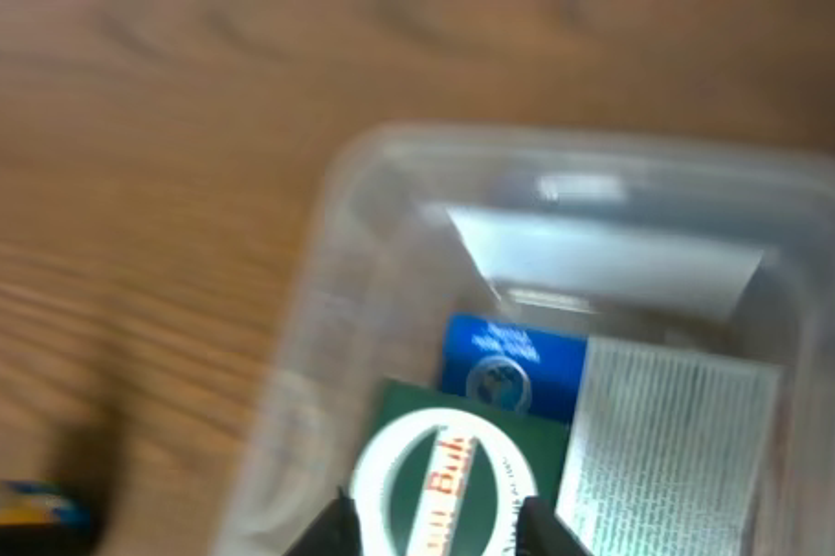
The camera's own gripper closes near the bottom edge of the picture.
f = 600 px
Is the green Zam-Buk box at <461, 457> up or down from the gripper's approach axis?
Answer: down
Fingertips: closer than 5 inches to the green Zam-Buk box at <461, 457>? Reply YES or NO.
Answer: YES
